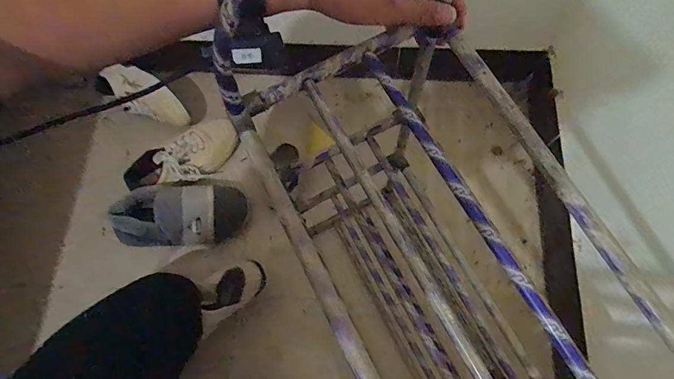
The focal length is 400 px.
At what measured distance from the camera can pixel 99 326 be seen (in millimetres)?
627

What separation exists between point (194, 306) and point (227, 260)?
5.27 inches

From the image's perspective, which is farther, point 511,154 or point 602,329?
point 511,154

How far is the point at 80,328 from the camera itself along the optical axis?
2.002 ft

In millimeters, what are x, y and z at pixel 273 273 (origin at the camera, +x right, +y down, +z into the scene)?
(-128, 171, 814)

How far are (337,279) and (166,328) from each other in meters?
0.32

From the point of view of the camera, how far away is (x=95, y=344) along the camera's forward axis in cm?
62.1

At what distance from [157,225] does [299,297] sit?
306 millimetres

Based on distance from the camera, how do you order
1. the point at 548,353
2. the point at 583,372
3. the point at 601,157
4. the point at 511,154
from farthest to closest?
the point at 511,154 > the point at 548,353 > the point at 601,157 > the point at 583,372

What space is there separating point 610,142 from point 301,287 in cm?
60.1

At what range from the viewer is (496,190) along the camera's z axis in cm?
88.3

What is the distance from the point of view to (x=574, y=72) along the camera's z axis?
0.75m

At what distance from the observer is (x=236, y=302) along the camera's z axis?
0.72 m

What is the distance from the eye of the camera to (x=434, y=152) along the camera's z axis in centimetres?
34.0

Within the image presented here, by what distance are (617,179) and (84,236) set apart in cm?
96.0

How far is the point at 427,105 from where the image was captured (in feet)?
3.02

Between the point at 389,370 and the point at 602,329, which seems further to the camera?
the point at 389,370

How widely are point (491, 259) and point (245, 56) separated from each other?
660mm

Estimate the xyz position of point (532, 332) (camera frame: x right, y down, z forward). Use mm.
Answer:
(375, 275, 770)

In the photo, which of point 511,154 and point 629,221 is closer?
point 629,221

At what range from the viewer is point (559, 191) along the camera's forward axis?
32.4cm

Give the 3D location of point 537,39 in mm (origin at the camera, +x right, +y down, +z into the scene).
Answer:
(392, -292, 784)

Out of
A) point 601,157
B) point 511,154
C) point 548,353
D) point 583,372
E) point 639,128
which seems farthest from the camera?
point 511,154
